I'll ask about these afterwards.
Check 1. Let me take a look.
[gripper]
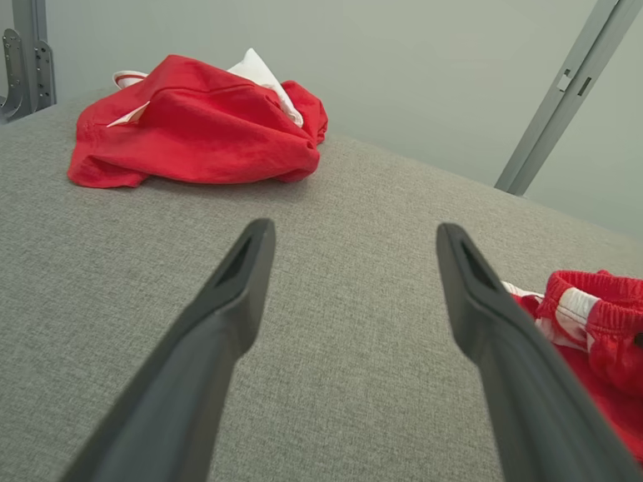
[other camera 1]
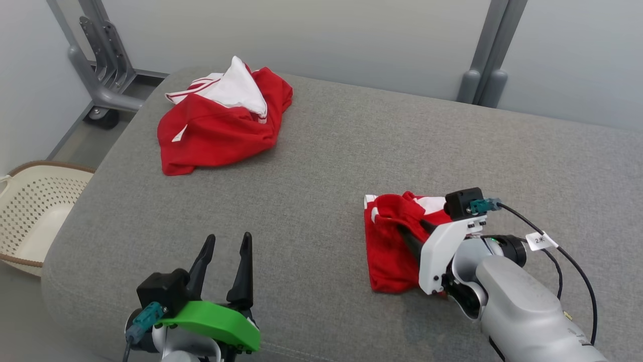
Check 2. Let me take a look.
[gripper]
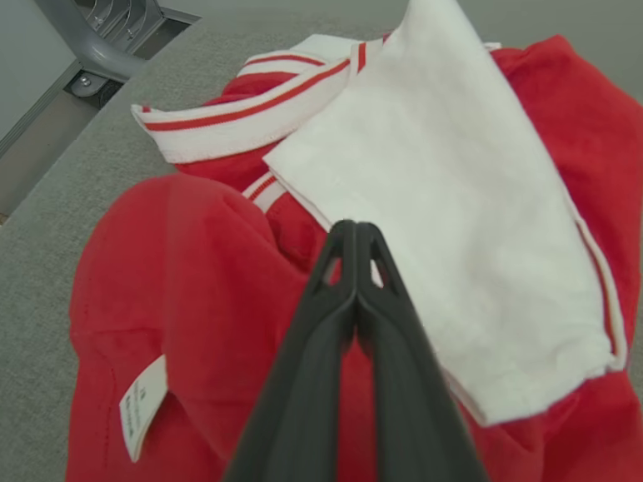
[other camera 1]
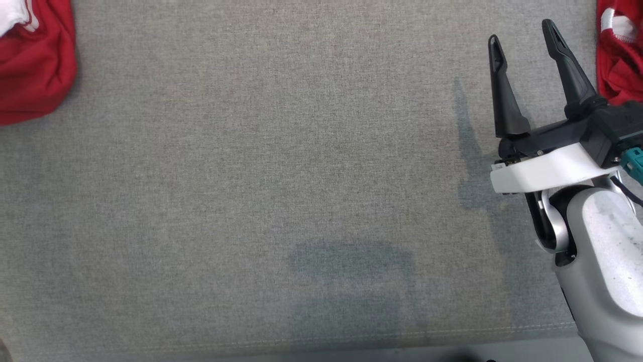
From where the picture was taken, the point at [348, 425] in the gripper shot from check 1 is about 0.207 metres away.
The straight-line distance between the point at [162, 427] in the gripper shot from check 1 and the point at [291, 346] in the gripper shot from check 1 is 0.170 metres.
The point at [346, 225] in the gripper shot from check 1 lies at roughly 0.321 metres from the camera.
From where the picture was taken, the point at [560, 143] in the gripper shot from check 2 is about 0.148 metres away.
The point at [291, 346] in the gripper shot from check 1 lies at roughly 0.231 metres from the camera.
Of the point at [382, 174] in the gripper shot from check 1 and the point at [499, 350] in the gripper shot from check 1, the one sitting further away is the point at [382, 174] in the gripper shot from check 1.
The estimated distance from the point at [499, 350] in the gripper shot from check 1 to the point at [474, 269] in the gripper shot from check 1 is 0.022 metres.
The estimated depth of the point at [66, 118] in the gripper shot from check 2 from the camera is 0.620 metres.
